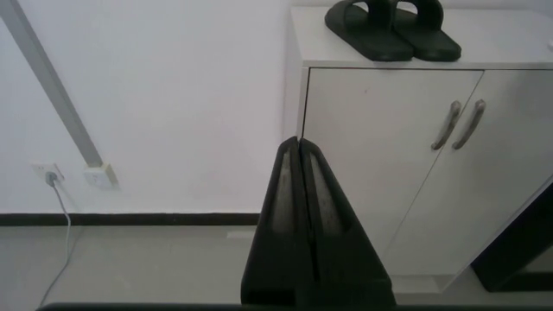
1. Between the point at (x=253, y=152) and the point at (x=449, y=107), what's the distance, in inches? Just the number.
19.0
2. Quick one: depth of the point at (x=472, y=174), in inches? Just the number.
18.9
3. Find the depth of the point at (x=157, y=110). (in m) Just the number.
0.669
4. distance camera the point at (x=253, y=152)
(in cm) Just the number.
75.9
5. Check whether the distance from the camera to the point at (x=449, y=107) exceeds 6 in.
Yes
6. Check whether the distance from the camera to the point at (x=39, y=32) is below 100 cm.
Yes
